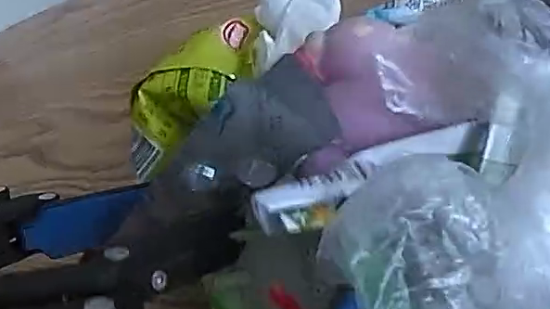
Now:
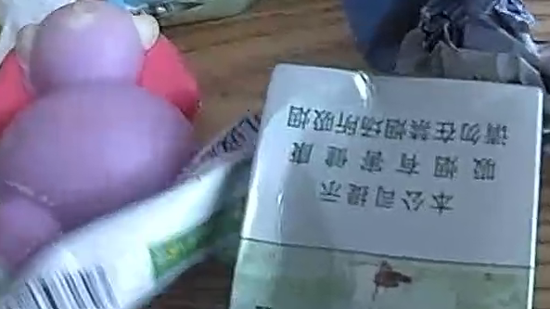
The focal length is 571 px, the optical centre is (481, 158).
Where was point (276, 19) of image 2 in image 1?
hidden
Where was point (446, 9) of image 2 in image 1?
out of view
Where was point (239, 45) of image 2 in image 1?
hidden
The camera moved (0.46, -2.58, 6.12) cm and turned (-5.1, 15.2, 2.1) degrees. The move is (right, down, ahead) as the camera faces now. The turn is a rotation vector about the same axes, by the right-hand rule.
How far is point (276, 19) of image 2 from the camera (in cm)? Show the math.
In image 1: hidden, so can't triangulate
Estimated depth: about 17.0 cm
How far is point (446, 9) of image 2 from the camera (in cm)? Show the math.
In image 1: out of view, so can't triangulate
Estimated depth: about 12.5 cm
